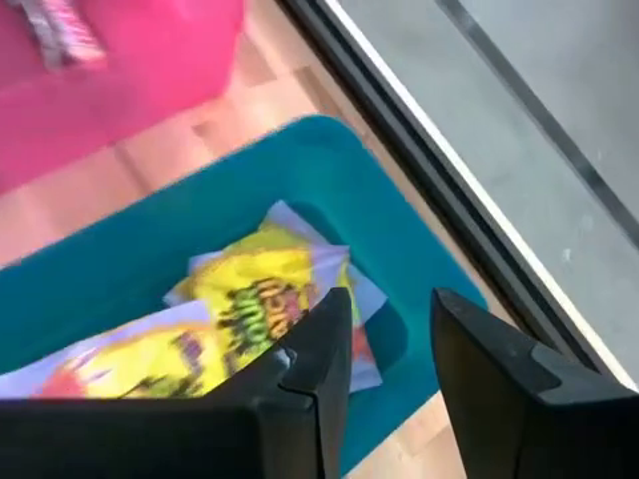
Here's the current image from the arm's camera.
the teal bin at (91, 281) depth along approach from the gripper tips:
68 mm
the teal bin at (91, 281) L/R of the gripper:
left
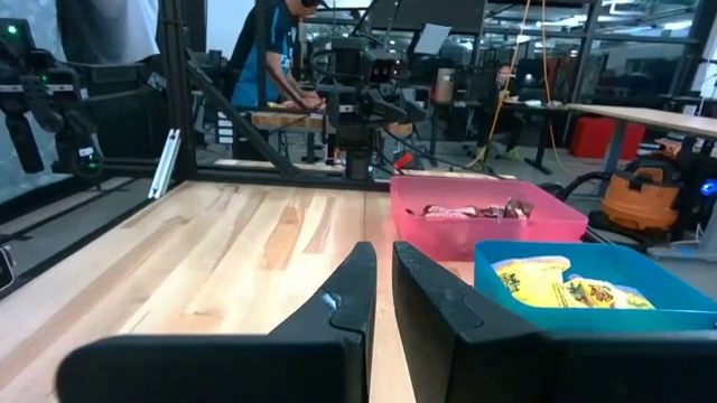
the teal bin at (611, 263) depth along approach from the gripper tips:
267 mm
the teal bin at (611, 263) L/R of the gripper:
right
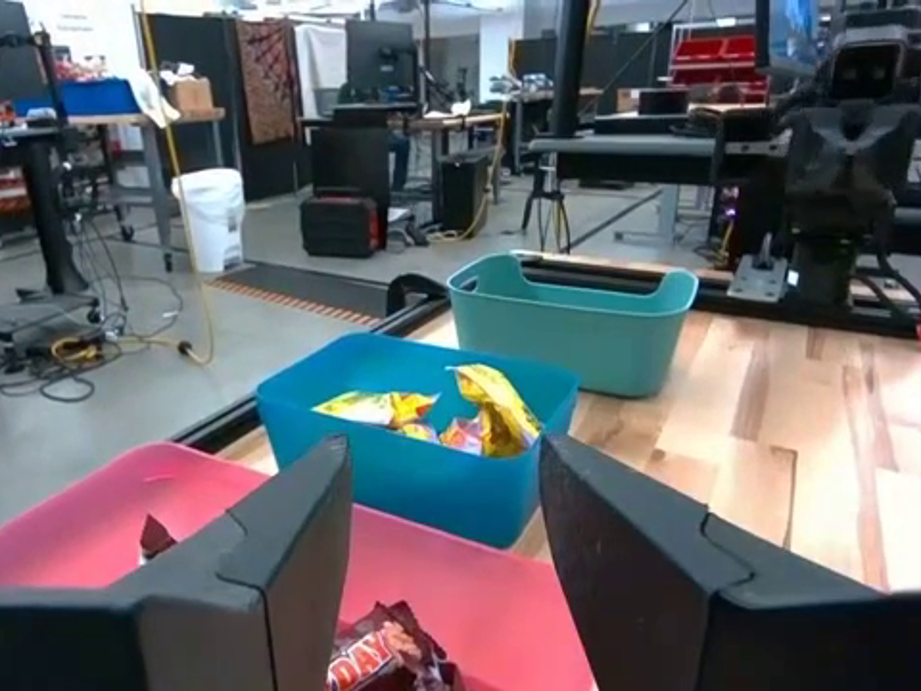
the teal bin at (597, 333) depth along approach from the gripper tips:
366 mm
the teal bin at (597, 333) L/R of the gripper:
right
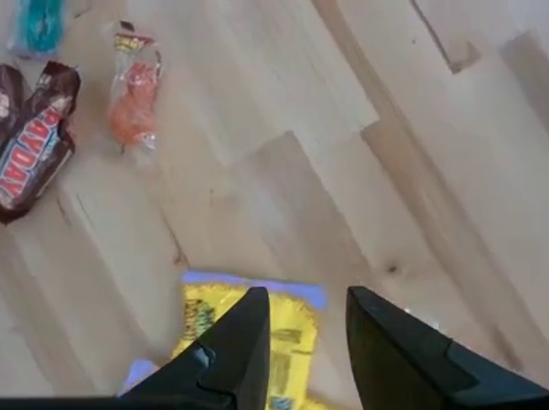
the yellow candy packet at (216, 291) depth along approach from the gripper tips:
114 mm
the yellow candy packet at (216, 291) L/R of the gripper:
left
